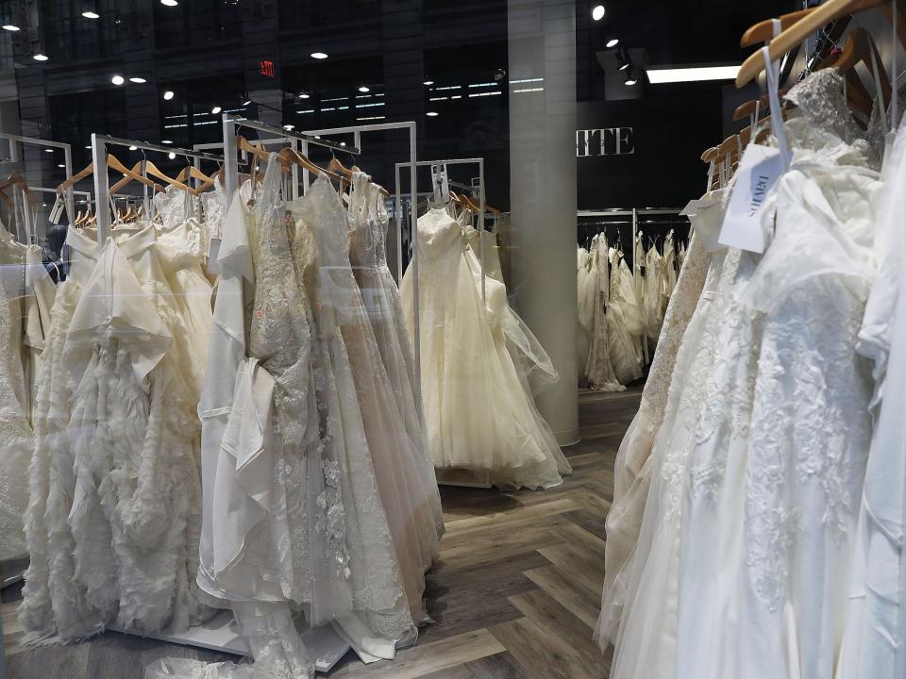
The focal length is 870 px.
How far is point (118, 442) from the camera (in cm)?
297.7
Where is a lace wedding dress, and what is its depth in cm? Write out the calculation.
Location: (645, 440)
Edges: (599, 640), (694, 218)
Span in the image = √((694 - 599)² + (640 - 218)²) = 433 px
Physical span ≈ 145.1 cm
Distance = focal length · physical span / span in the image = 870 · 145.1 / 433 = 291.5 cm
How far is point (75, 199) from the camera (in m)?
2.648
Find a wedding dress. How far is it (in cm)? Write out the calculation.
Location: (387, 384)
Edges: (353, 176), (425, 618)
Span in the image = √((425 - 353)² + (618 - 176)²) = 448 px
Physical span ≈ 172.5 cm
Distance = focal length · physical span / span in the image = 870 · 172.5 / 448 = 335.0 cm
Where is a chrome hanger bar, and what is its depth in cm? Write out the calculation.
Location: (290, 134)
Edges: (224, 117), (360, 152)
Span in the image = √((360 - 224)² + (152 - 117)²) = 140 px
Physical span ≈ 49.1 cm
Distance = focal length · physical span / span in the image = 870 · 49.1 / 140 = 305.1 cm
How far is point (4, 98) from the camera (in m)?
2.599
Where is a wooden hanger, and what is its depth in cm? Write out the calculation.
Location: (110, 166)
Edges: (57, 187), (161, 186)
Span in the image = √((161 - 57)² + (187 - 186)²) = 104 px
Physical span ≈ 33.0 cm
Distance = focal length · physical span / span in the image = 870 · 33.0 / 104 = 276.1 cm
